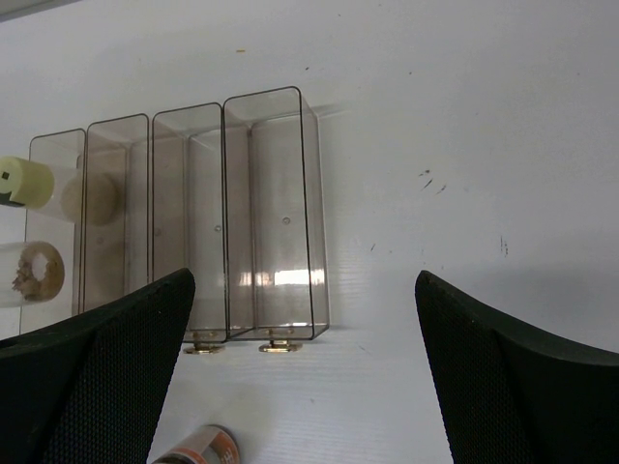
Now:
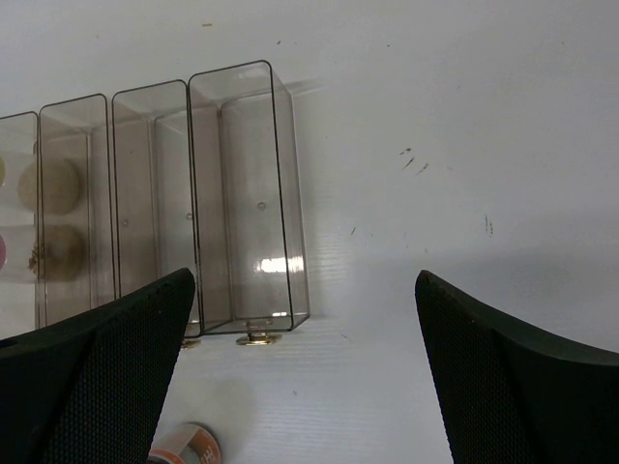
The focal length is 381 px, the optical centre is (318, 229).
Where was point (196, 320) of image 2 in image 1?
[222, 326]
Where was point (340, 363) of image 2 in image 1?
[357, 374]
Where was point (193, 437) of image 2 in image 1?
[214, 439]
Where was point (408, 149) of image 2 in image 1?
[427, 171]
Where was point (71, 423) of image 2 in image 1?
on the gripper
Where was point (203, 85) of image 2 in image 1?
[236, 107]
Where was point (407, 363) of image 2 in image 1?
[422, 377]
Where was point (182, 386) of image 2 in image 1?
[205, 389]
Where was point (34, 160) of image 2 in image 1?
[77, 174]
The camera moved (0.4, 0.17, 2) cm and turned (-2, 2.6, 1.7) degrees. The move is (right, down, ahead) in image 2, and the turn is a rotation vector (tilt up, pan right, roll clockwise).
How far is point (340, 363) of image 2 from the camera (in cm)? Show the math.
Same point in image 1: (357, 374)
Lens distortion: small
With the camera's turn undone = (357, 374) rotated by (2, -2.6, -1.7) degrees = (343, 358)
Shift in y = 358 - 363 = -5 px, too small to triangulate
Depth by eye: about 34.9 cm
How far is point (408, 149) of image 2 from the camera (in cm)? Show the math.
Same point in image 1: (427, 171)
Lens distortion: small
With the camera's turn undone = (427, 171) rotated by (2, -2.6, -1.7) degrees = (407, 155)
Shift in y = 155 - 149 = 6 px, too small to triangulate
Depth by eye: about 34.9 cm
